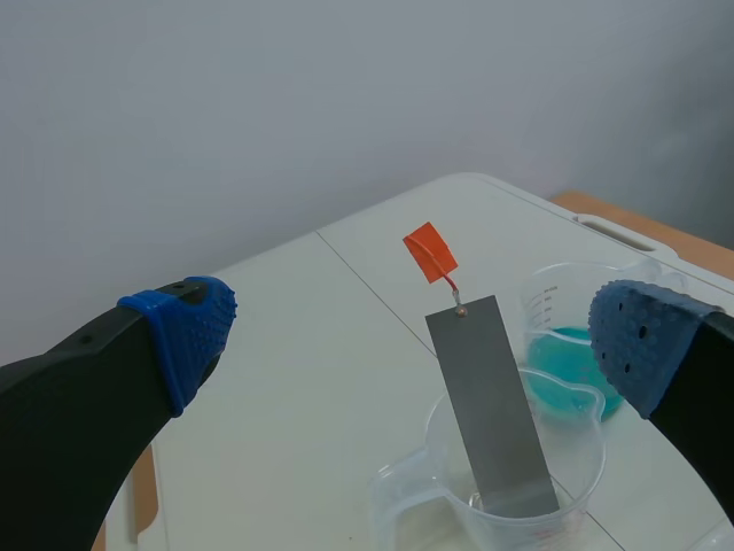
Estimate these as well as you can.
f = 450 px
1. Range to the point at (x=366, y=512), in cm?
about 31 centimeters
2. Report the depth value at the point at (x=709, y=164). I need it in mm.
about 1295 millimeters
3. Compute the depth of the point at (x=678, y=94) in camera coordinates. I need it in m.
about 1.07 meters
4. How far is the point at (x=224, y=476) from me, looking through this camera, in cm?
about 35 centimeters
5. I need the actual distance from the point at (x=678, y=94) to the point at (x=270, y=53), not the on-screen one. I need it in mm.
about 992 millimeters
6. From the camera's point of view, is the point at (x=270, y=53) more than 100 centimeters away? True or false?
false
